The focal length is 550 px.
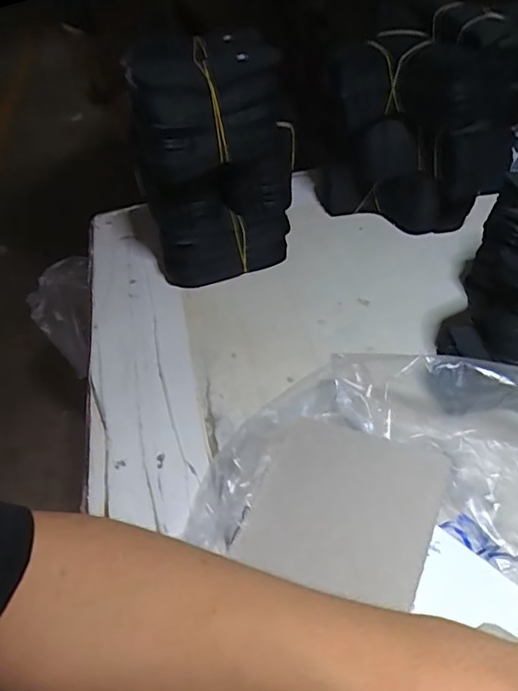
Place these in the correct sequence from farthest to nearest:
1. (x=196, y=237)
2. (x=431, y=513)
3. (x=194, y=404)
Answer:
(x=196, y=237), (x=194, y=404), (x=431, y=513)

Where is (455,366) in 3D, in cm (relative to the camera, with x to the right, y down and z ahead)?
(10.9, 1.1, 30.6)

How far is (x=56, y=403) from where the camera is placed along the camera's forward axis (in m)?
1.869

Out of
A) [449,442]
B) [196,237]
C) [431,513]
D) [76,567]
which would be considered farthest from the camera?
[196,237]

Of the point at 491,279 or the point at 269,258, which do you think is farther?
the point at 269,258

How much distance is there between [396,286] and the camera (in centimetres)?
45.6

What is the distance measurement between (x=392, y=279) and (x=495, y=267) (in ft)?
0.532

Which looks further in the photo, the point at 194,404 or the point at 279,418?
the point at 194,404

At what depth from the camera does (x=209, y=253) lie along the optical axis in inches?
18.13

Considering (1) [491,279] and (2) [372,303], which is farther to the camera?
(2) [372,303]

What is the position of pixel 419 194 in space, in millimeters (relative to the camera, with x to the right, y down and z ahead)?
(143, -134, 491)

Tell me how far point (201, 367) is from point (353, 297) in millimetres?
139

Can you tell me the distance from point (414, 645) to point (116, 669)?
4.48 inches

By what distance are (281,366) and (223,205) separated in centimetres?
14.5

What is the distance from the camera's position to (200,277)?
47.9 centimetres

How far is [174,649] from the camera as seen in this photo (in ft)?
0.681

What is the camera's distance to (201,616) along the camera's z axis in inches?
8.26

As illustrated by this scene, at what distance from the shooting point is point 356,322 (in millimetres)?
438

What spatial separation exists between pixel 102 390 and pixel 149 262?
16.3 cm

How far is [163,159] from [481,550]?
0.337 metres

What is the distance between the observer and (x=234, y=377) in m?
0.400

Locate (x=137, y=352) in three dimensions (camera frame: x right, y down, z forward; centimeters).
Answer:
(-9.6, 0.5, 43.6)

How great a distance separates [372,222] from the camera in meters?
0.533
